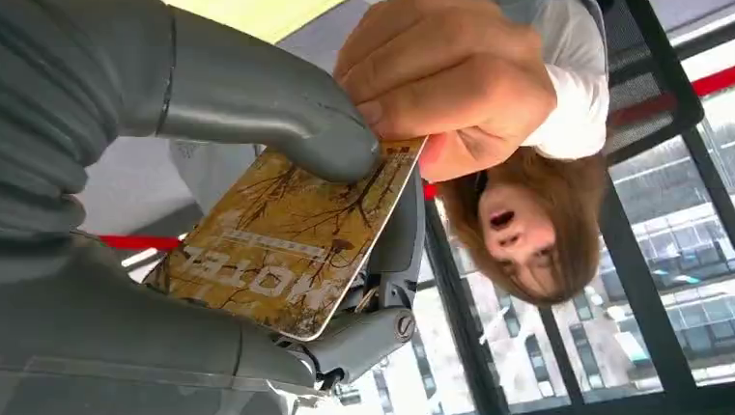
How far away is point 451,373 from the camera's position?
115.98 inches

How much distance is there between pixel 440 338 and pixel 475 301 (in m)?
0.38

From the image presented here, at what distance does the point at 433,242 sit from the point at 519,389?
3.788ft

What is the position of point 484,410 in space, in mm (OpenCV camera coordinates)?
(807, 1406, 2822)

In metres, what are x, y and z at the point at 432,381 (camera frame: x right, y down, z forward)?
(0.471, 1.272, 2.995)

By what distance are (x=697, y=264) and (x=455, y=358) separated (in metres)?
1.60

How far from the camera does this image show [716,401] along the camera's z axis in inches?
90.08

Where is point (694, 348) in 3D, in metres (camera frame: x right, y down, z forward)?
(1.900, 0.822, 2.353)

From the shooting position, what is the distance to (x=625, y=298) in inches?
99.24

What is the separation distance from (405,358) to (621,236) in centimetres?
169.7

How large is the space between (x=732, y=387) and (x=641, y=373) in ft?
1.41

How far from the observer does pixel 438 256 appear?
121.08 inches

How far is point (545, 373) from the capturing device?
105.77 inches

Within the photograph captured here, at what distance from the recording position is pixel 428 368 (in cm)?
301.8

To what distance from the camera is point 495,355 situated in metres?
2.83

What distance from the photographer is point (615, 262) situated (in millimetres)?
2559

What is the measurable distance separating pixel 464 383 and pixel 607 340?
3.229 ft

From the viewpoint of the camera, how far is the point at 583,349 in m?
2.60
